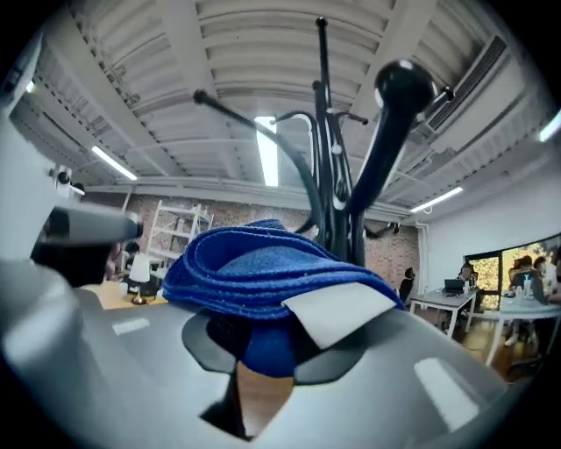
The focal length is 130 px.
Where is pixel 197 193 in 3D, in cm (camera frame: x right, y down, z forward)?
(-180.6, -61.7, 264.6)

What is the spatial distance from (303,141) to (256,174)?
119.2 centimetres

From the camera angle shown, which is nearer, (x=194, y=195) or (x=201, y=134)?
(x=201, y=134)

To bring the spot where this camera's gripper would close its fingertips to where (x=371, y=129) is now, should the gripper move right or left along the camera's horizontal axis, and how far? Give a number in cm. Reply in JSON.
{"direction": "right", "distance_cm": 114.7}

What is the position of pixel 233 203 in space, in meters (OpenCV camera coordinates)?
(-0.938, -0.375, 2.649)

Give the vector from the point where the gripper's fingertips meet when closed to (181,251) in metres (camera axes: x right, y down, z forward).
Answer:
(-1.966, 0.556, 2.175)

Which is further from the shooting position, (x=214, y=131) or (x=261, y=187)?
(x=261, y=187)

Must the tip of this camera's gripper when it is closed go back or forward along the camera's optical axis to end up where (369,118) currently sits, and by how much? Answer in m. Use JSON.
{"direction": "forward", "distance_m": 0.838}

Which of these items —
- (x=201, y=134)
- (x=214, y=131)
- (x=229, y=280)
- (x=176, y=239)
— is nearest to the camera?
(x=229, y=280)

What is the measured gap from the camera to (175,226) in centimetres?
234.9

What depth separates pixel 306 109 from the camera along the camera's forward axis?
120.7cm

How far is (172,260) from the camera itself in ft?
6.815

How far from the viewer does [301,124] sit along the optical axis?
140.9cm

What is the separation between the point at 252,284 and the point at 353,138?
1728mm

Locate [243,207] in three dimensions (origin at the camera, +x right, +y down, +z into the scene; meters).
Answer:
(-0.724, -0.279, 2.629)

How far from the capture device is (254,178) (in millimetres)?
2686

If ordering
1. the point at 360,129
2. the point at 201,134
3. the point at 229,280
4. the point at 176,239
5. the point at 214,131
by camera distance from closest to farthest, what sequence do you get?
1. the point at 229,280
2. the point at 360,129
3. the point at 214,131
4. the point at 201,134
5. the point at 176,239

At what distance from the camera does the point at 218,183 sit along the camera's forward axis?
235.1 cm

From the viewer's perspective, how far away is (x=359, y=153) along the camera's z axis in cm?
167.4

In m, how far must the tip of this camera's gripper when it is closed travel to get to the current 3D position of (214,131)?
1.822

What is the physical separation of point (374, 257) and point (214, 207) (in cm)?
361.2

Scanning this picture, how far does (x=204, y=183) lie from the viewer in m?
2.392

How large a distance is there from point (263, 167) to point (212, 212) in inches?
64.49

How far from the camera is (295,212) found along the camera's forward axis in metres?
2.657

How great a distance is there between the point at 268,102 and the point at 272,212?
185.7cm

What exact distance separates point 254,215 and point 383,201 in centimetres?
274.0
